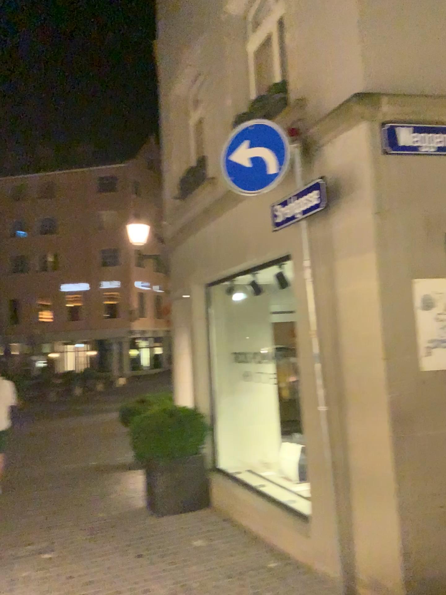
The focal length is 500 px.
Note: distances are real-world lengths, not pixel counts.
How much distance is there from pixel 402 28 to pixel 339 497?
3.26 meters

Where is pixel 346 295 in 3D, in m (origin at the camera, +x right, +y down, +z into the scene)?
(0.84, 0.03, 3.36)

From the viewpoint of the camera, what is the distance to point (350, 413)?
132 inches

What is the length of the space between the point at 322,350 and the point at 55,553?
306 cm

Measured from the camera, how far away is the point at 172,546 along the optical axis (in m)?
4.37

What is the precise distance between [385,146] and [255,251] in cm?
180

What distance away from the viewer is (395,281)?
3.06m

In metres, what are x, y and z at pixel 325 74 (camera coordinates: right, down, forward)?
(0.77, -1.62, 3.71)

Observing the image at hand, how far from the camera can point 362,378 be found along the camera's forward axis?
325cm

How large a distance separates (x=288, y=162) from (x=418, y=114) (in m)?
1.17

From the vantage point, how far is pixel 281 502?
445 centimetres

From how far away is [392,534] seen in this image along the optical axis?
3008mm

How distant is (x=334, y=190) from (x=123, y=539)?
3.65 m

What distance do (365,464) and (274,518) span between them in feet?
4.98

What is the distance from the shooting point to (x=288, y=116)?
4141 mm

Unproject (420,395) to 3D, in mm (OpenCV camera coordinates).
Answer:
(1160, 608, 2902)

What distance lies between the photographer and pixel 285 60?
4.38 metres

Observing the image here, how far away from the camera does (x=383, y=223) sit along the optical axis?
3121 mm
